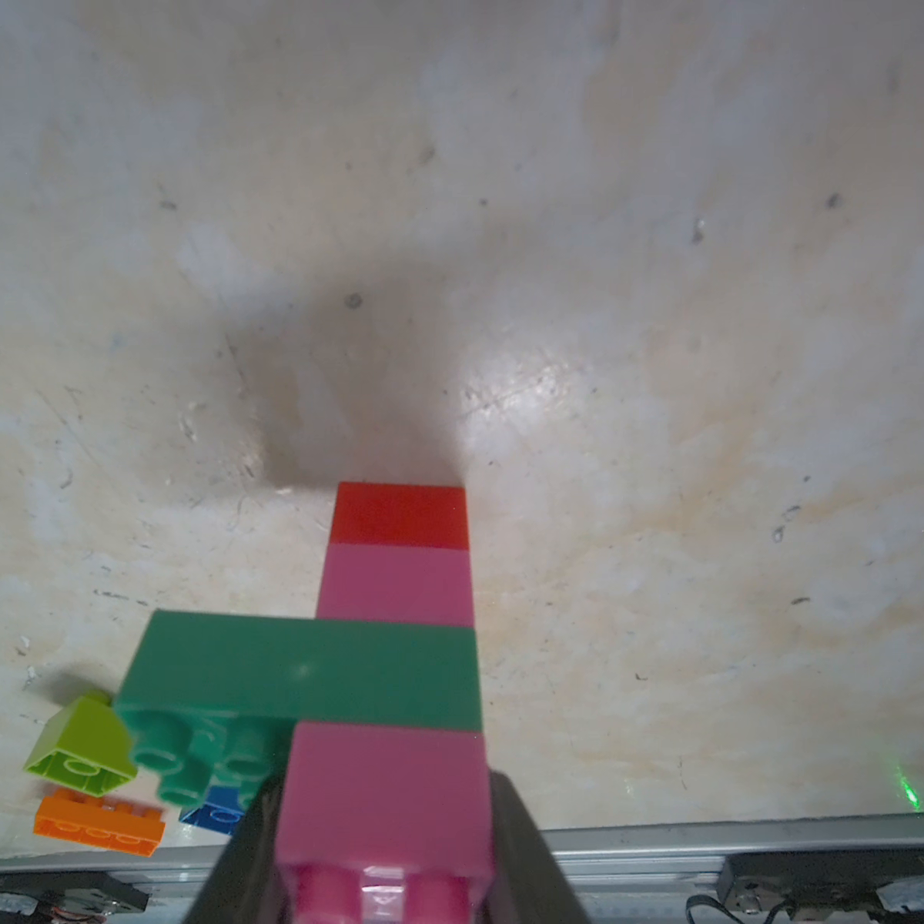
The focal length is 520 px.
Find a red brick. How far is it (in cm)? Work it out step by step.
Location: (400, 515)
Endpoints: (335, 512), (466, 519)
Apparent size = sqrt((466 - 335)^2 + (519 - 512)^2) = 131 px
True size: about 3.1 cm
Distance from the camera = focal length * true size / apparent size = 520 * 3.1 / 131 = 12.3 cm
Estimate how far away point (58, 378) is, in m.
0.116
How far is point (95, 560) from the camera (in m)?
0.155
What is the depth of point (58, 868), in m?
0.352
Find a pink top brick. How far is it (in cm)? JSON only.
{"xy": [382, 788], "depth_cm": 7.3}
